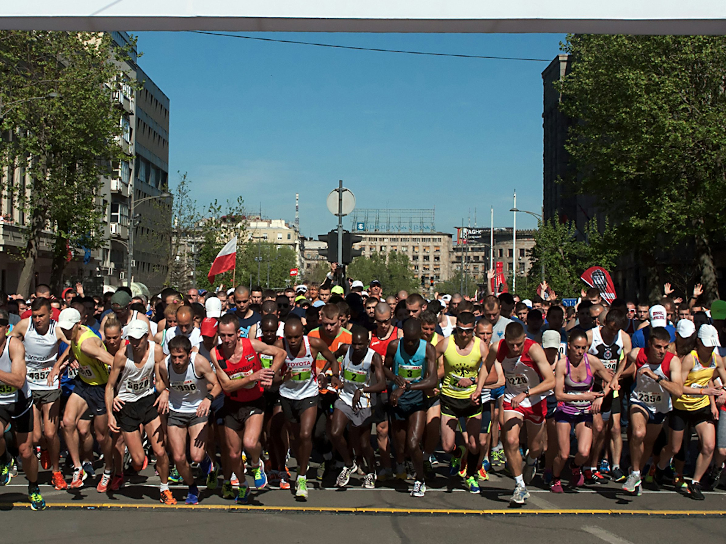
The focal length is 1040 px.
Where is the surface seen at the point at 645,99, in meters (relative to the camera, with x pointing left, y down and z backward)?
(-8.87, -5.42, -32.34)

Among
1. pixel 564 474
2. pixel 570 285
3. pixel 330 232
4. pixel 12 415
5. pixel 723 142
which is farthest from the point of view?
pixel 570 285

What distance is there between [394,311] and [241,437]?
3.57 m

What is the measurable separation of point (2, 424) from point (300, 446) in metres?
2.62

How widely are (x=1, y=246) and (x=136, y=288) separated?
93.9 ft

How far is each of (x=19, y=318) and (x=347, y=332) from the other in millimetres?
4518

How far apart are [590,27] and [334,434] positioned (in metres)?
4.51

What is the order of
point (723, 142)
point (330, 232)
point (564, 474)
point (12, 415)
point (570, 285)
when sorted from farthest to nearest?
point (570, 285) > point (723, 142) > point (330, 232) > point (564, 474) > point (12, 415)

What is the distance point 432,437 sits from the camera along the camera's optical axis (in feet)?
32.9

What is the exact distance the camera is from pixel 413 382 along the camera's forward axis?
31.6 feet

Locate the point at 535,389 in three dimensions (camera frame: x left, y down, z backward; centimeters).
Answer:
(-155, 106, -937)

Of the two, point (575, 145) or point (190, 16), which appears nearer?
point (190, 16)

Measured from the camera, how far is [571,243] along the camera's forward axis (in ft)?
184

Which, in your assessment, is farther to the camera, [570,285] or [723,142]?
[570,285]

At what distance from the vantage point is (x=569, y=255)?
56.4 meters

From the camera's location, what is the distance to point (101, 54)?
33.5m

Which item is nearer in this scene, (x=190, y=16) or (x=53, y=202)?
(x=190, y=16)

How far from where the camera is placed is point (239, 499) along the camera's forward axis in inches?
364

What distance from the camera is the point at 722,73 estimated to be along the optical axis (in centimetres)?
3265

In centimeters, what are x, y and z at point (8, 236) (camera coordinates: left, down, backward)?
(1588, -161, -4676)

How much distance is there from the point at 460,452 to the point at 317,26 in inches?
173

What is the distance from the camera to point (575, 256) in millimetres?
56452

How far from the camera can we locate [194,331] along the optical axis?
9.57 meters
